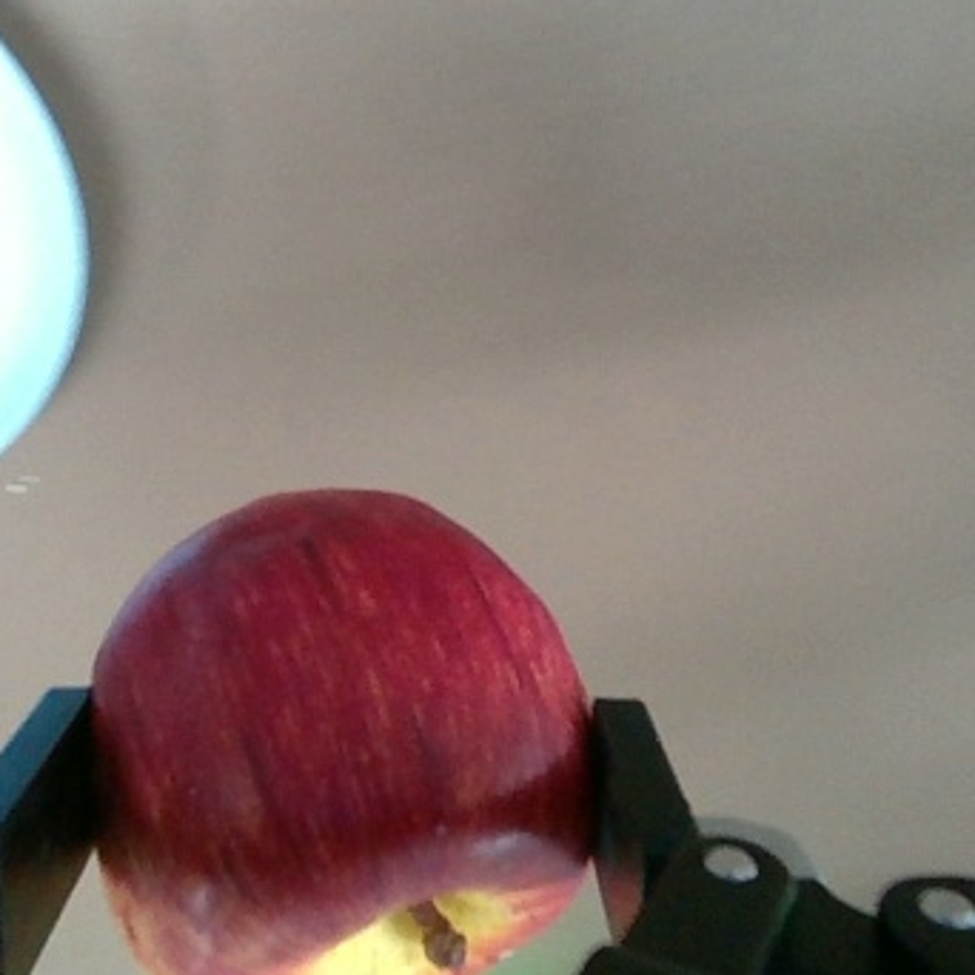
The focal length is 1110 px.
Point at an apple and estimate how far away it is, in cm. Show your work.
Pixel: (343, 708)
Edges: (100, 773), (587, 753)
Span in the image = √((587 - 100)² + (773 - 753)²) = 487 px
Real span ≈ 6.2 cm
Depth = focal length × real span / span in the image = 1110 × 6.2 / 487 = 14.1 cm
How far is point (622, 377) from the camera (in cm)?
41.5
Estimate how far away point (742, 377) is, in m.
0.43
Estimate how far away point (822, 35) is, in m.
0.36
